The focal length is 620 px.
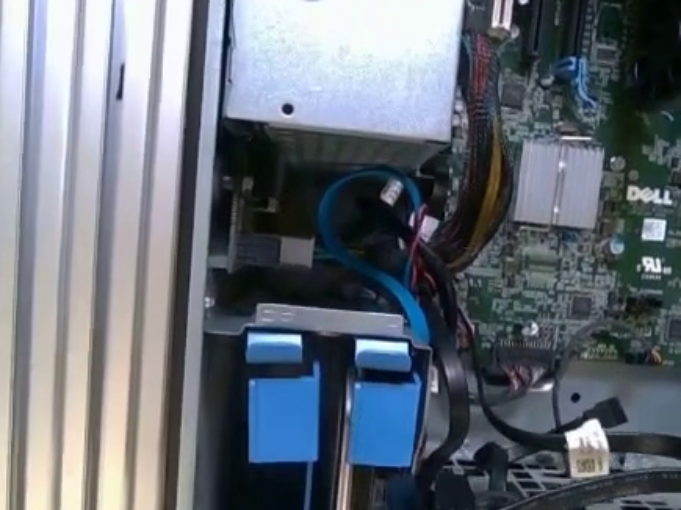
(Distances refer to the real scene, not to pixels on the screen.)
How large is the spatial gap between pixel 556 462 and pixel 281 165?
0.740ft

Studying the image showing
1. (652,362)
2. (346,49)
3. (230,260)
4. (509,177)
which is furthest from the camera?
(652,362)

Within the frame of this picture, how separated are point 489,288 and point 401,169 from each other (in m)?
0.12

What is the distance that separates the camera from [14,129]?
1.080 feet

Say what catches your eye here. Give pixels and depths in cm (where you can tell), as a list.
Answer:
- white tag (586, 446): 21.6 cm
- blue wire (362, 268)

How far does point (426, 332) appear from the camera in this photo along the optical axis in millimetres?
228

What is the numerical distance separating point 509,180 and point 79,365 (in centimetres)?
24.2

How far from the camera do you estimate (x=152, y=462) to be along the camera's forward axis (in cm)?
33.7

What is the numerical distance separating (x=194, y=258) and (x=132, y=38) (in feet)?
0.69

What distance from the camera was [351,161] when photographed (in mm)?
226

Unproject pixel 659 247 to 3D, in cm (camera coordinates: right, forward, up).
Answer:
(17.3, 32.5, 0.4)

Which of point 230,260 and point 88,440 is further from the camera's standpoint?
point 88,440

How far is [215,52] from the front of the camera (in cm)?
16.7

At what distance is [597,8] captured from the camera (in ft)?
1.05

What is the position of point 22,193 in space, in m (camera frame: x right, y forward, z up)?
(-0.163, 0.330, 0.031)

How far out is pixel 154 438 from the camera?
33.7cm

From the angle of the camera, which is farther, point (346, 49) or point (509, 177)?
point (509, 177)

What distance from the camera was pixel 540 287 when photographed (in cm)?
32.3
